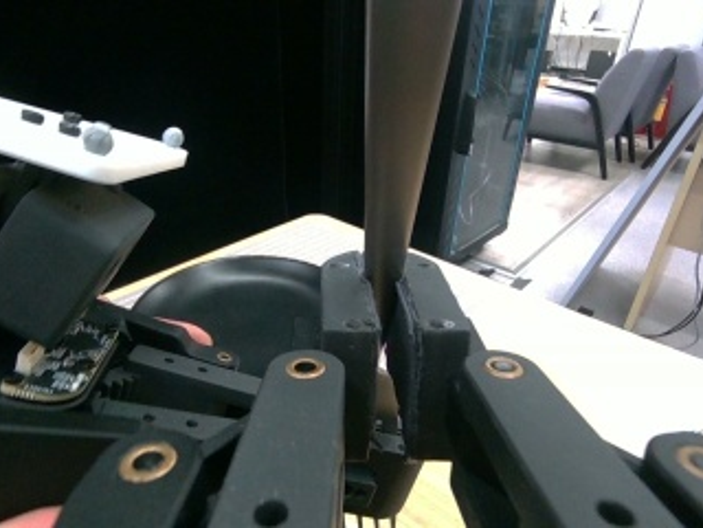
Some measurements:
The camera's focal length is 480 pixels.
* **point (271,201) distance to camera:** 158 cm.
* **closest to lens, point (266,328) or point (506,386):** Point (506,386).
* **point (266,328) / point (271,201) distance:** 118 cm.
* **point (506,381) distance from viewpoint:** 7 cm.
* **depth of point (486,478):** 7 cm.
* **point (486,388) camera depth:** 7 cm.
